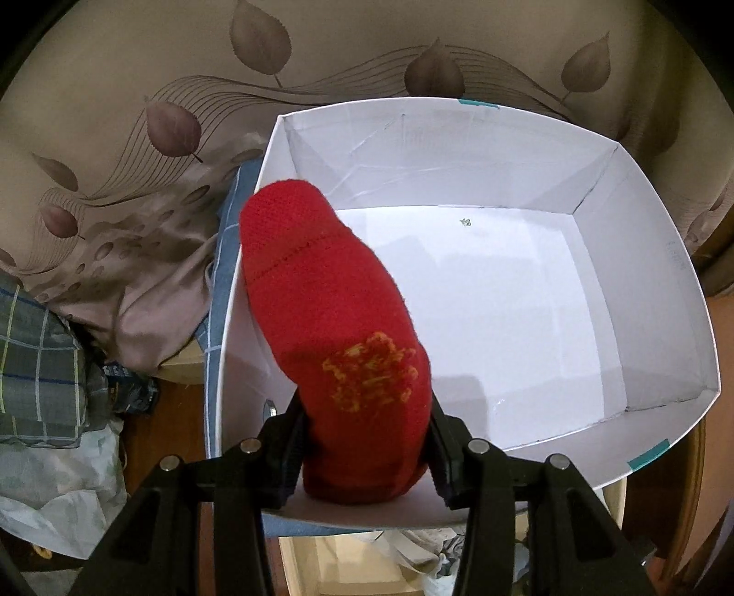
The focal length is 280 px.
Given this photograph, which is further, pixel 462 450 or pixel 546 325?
pixel 546 325

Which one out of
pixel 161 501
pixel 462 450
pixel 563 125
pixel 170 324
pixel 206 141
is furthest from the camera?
pixel 170 324

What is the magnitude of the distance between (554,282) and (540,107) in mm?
186

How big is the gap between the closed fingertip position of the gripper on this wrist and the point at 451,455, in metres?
0.06

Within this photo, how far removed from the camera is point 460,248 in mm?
221

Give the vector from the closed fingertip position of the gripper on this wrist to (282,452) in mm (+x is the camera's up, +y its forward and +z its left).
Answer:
(-5, -57, 23)

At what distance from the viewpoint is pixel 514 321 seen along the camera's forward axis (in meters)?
0.20

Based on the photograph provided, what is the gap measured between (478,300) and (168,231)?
1.384 ft

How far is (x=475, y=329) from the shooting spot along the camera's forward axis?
20.1 centimetres

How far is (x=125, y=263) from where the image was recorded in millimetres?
367

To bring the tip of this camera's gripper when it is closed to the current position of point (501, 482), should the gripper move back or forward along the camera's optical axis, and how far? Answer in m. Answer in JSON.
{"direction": "back", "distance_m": 0.073}

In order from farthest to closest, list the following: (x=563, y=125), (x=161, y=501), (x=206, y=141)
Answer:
(x=206, y=141), (x=563, y=125), (x=161, y=501)

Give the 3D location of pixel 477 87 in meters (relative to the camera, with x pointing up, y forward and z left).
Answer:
(0.213, 0.183, -0.106)

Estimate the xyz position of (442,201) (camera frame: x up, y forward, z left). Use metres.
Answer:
(0.101, 0.230, -0.070)

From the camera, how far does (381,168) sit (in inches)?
7.78

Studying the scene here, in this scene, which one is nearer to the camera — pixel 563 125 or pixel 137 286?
pixel 563 125

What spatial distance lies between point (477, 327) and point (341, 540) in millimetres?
283

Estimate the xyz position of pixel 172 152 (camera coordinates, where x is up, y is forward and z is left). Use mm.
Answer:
(186, 227, 217)

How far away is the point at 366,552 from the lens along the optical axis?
24.6cm

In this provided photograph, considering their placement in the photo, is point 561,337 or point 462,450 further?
point 561,337

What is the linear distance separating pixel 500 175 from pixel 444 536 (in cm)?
32.0

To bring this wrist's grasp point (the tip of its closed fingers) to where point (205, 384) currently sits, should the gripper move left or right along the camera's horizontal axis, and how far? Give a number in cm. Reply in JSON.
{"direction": "left", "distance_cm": 12.7}

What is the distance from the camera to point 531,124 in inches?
5.65

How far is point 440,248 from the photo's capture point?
222 mm

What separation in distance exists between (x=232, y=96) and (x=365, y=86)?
0.13m

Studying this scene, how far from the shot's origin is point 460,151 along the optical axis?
0.585ft
